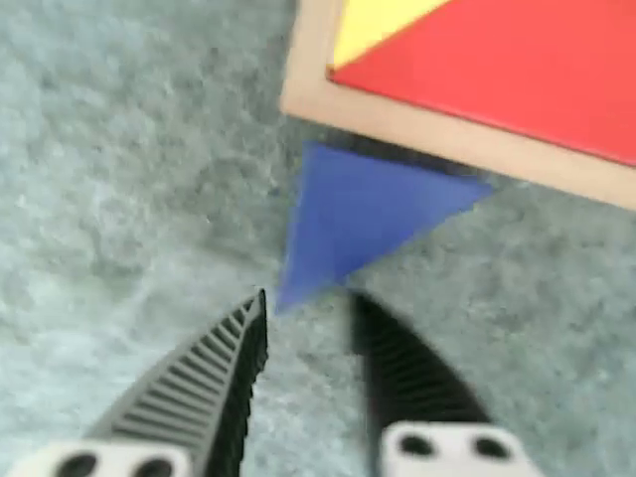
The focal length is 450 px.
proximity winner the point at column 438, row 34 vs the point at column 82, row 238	the point at column 438, row 34
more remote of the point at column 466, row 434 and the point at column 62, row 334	the point at column 62, row 334
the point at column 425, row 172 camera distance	11 cm
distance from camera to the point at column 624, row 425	14 cm
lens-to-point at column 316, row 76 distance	10 cm
